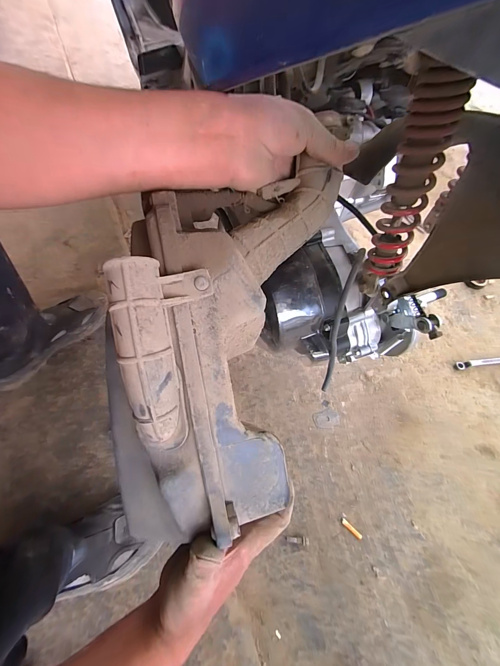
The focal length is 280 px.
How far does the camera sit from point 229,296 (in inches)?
8.89

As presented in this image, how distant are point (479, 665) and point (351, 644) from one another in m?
0.196

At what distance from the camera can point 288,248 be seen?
28.8cm

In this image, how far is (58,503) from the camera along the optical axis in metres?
0.499

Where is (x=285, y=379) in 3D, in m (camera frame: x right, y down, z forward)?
(0.080, 0.105, 0.639)

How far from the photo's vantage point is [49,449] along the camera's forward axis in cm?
53.4

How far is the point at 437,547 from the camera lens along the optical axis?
1.637 ft

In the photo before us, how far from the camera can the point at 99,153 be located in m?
0.209

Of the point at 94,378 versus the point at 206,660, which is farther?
the point at 94,378

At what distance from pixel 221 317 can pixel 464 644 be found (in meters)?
0.657

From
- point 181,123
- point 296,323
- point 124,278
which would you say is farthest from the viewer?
point 296,323

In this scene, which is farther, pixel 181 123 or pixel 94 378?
pixel 94 378

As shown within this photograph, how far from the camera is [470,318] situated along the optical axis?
2.395 ft

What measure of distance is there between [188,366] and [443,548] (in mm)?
598

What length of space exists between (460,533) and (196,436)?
58.8cm

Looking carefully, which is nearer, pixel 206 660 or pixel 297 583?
pixel 206 660

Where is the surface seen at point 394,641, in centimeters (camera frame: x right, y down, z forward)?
(22.6, 48.4, 44.5)

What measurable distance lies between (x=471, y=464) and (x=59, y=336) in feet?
2.887

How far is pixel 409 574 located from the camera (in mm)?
484

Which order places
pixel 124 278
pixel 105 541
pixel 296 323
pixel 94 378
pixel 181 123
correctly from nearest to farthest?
pixel 124 278 → pixel 181 123 → pixel 296 323 → pixel 105 541 → pixel 94 378

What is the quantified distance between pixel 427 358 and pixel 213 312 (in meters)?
0.641

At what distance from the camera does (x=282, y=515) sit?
277 mm

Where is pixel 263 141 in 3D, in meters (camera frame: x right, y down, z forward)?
(0.012, -0.166, 0.245)
